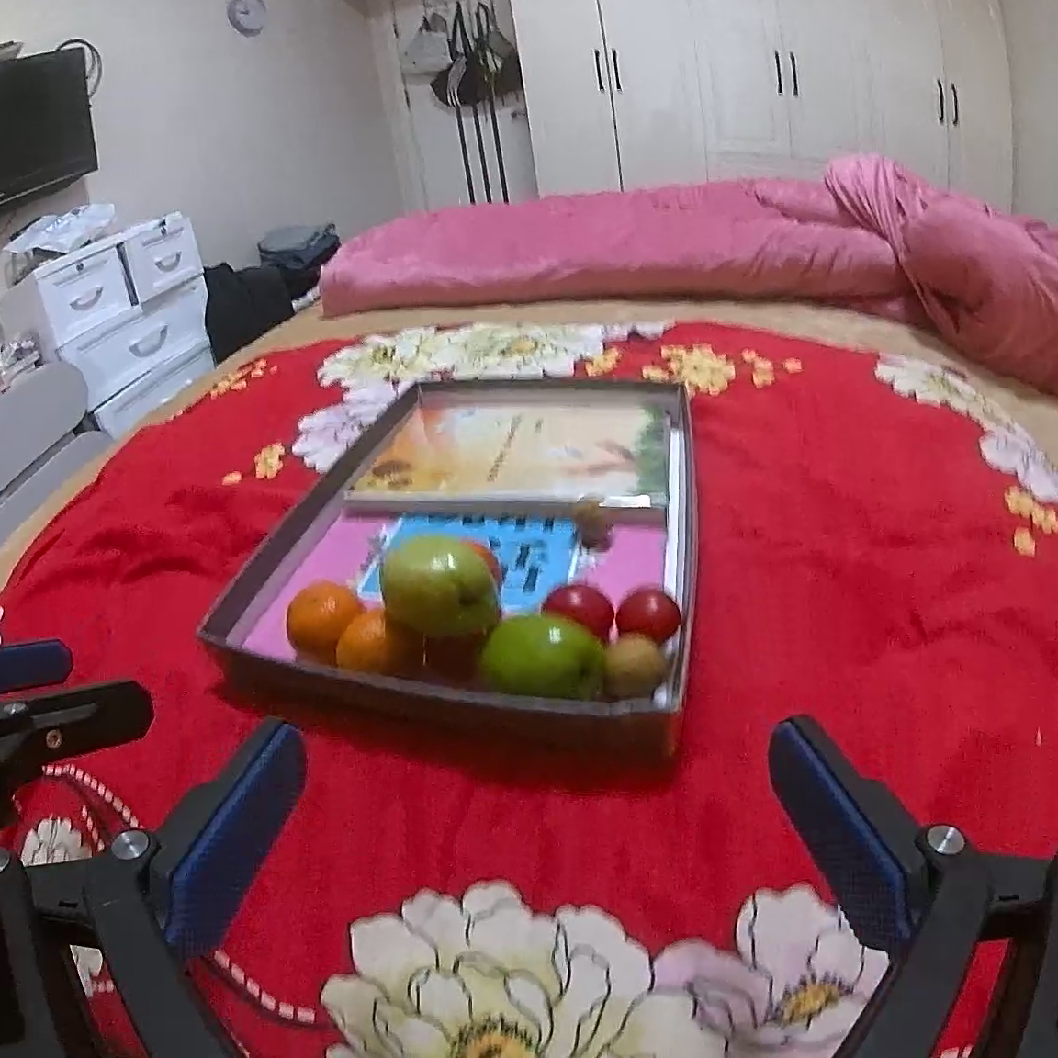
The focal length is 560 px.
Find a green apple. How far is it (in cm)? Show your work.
Location: (539, 655)
Edges: (482, 652), (604, 659)
Span in the image = √((604 − 482)² + (659 − 652)²) = 122 px
Actual span ≈ 4.5 cm
Distance = focal length × actual span / span in the image = 560 × 4.5 / 122 = 20.7 cm
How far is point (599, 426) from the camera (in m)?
0.41
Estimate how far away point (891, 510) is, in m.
0.29
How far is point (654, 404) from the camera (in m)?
0.42
